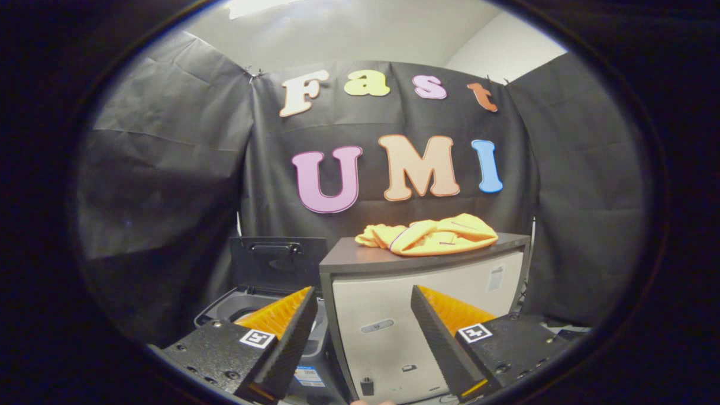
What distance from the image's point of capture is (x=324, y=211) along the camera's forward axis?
809 mm

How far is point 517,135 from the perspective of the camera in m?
0.77

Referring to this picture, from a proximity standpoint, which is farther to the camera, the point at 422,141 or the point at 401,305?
the point at 422,141

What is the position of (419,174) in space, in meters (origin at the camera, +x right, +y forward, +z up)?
(0.240, 0.750, 0.129)

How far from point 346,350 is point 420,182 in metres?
0.69

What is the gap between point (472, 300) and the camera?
254 mm

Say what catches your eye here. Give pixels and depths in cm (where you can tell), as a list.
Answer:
- cabinet [393,309]: 25.5 cm
- washing machine [260,304]

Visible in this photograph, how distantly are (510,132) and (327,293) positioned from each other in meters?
1.21

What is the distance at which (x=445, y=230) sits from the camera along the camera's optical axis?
1.081ft

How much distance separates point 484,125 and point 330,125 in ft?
2.57

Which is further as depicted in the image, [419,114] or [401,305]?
[419,114]

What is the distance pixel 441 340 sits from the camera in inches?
2.55

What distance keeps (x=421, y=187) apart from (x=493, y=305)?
0.58 m

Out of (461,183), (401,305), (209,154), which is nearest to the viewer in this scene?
(401,305)

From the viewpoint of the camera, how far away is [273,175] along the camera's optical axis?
0.82 m

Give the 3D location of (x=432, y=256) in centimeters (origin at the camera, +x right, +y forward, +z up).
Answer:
(10.4, 25.3, -8.8)

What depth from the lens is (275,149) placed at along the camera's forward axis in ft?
2.67

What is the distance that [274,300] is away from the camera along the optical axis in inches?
20.21
